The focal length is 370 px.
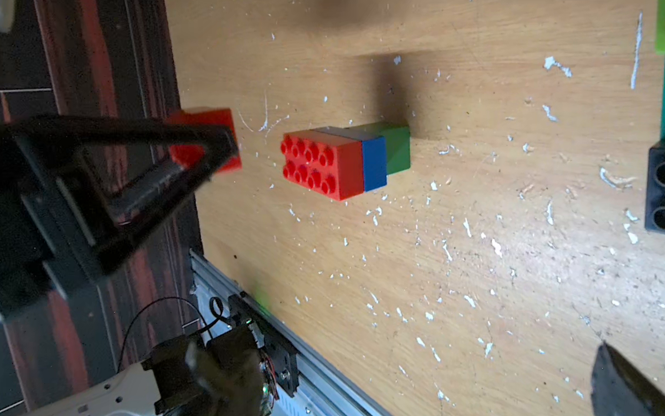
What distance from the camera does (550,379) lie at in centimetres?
22.0

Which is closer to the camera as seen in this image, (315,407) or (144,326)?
(315,407)

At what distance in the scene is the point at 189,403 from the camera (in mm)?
95

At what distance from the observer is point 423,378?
0.329 metres

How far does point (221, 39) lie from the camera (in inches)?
20.15

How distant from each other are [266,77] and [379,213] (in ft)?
0.695

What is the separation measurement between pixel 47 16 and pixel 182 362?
1.752 ft

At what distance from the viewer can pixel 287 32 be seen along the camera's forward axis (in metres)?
0.373

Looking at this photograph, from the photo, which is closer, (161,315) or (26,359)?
(26,359)

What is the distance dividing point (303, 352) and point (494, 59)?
425mm

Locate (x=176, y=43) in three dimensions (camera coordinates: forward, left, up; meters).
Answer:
(0.661, 0.247, 0.256)

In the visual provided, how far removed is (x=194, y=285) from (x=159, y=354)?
37.7 cm

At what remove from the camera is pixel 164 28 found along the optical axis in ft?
2.387

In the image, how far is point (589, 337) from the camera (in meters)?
0.191

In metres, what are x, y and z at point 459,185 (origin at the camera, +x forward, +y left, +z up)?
(0.241, -0.087, 0.014)

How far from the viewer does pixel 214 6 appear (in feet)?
1.654

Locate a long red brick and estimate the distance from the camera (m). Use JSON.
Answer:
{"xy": [212, 118], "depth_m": 0.223}

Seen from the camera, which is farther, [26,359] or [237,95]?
[26,359]
